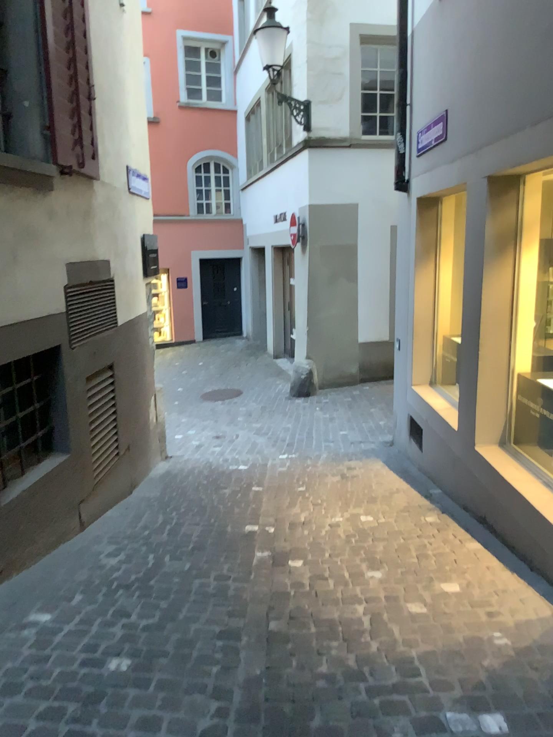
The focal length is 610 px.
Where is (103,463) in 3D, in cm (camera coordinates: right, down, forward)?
(-123, 74, 439)

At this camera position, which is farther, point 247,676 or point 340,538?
point 340,538

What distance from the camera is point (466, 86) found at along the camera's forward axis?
158 inches

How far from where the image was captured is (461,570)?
126 inches

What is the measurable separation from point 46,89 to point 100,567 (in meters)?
2.68

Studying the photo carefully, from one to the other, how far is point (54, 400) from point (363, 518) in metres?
2.14

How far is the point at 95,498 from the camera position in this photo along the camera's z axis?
4195 millimetres

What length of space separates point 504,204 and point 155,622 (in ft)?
10.1

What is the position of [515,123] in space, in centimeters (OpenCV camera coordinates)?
(127, -126, 325)

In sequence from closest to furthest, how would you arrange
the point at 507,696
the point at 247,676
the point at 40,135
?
the point at 507,696 → the point at 247,676 → the point at 40,135

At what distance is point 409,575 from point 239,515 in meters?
1.47

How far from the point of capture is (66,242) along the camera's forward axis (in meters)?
3.67

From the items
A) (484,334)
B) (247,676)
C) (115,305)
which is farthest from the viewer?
(115,305)

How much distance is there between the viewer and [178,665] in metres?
2.35

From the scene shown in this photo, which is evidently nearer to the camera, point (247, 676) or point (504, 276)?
point (247, 676)

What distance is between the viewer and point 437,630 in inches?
102

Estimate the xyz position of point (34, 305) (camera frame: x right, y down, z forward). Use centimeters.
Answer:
(-130, -30, 331)

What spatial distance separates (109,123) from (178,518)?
283 cm

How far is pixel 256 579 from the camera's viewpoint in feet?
10.4

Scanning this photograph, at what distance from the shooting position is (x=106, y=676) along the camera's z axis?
2240 mm

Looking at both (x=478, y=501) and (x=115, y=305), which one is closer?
(x=478, y=501)

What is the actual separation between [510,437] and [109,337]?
9.41 feet

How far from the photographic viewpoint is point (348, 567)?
331cm
